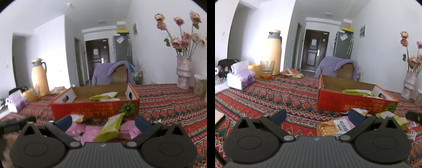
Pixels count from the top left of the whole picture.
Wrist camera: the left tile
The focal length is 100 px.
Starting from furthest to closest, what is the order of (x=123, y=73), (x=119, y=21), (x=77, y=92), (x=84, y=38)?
(x=84, y=38) → (x=119, y=21) → (x=123, y=73) → (x=77, y=92)

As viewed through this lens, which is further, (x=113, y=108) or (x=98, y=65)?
(x=98, y=65)

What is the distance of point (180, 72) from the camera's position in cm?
51.5

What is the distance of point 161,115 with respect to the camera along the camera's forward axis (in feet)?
0.989

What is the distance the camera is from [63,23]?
2231 millimetres

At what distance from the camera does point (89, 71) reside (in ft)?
16.082

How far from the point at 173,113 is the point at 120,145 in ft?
1.172

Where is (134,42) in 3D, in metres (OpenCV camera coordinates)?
(0.838, -1.399, 2.257)

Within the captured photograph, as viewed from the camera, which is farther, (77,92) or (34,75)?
(34,75)

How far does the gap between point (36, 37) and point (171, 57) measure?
385.3 cm

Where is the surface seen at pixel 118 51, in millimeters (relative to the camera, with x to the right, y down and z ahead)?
(480, -1367, 2905)

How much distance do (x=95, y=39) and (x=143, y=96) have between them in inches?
187.97

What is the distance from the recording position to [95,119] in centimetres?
33.2

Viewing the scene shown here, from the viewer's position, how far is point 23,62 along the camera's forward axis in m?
2.676

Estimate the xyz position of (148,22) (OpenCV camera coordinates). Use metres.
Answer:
(0.727, -1.148, 1.115)

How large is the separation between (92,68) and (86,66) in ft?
0.948

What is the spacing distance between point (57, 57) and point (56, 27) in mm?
1058

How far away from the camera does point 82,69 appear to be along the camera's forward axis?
13.493 ft

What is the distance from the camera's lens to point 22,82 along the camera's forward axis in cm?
294.5

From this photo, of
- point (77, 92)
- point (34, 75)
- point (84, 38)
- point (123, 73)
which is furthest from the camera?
point (84, 38)

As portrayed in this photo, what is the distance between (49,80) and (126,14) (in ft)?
11.355

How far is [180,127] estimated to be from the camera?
0.198 feet

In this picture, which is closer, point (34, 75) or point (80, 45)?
point (34, 75)
